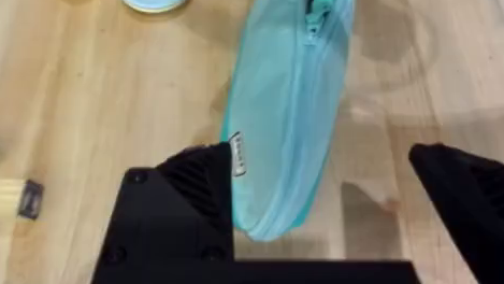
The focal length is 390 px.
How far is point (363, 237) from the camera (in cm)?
30.9
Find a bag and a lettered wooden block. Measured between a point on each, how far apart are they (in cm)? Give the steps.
Bag: at (290, 69), depth ≈ 27.0 cm
Lettered wooden block: at (13, 196), depth ≈ 30.5 cm
Gap in the image plane ≈ 23.1 cm
Depth gap = 30.5 - 27.0 = 3.5 cm
Straight-line distance = sqrt(gap in the image plane^2 + depth gap^2) = sqrt(23.1^2 + 3.5^2) = 23.4 cm
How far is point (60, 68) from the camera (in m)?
0.386
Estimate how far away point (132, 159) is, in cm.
34.3
